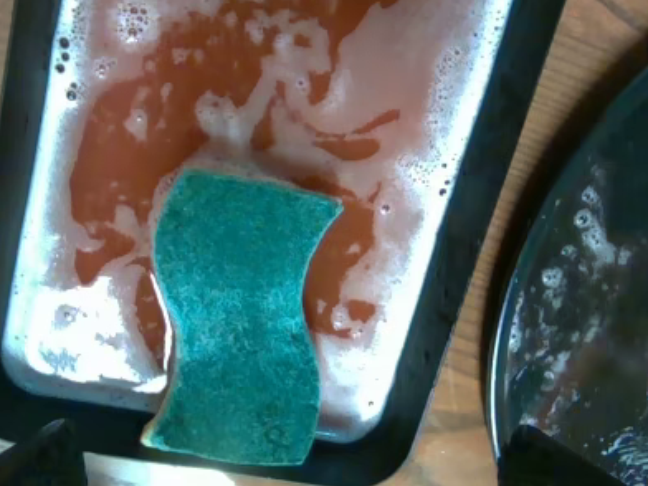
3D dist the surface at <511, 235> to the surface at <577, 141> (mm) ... 53
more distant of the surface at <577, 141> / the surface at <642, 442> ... surface at <642, 442>
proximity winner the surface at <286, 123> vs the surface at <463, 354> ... surface at <286, 123>
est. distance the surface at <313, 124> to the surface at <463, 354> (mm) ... 142
